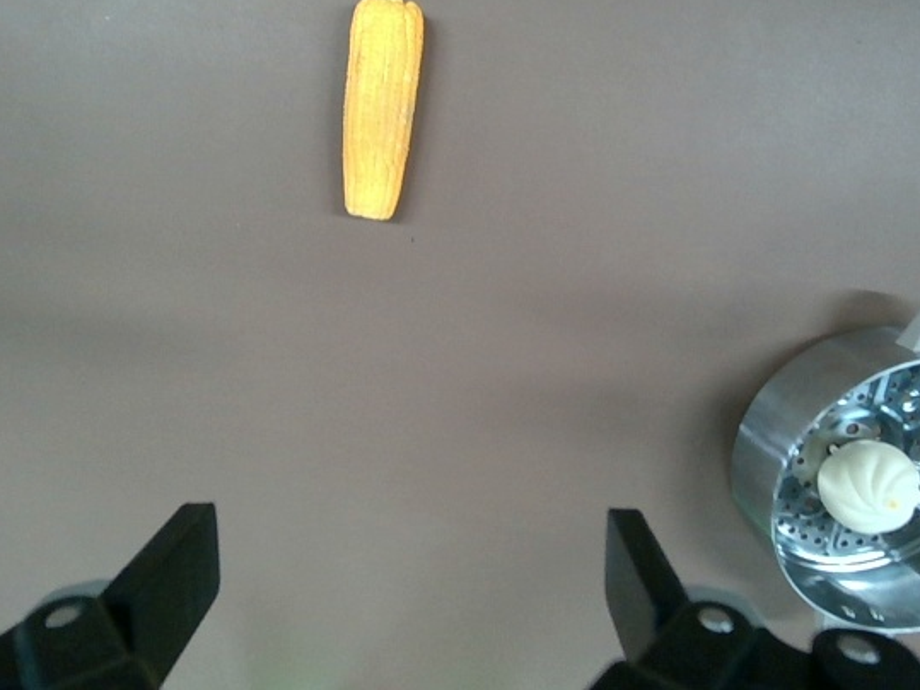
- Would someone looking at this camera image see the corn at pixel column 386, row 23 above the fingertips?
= yes
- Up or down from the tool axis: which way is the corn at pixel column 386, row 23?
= up
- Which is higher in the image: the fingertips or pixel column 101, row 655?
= the fingertips
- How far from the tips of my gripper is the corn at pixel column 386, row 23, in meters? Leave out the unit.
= 0.368
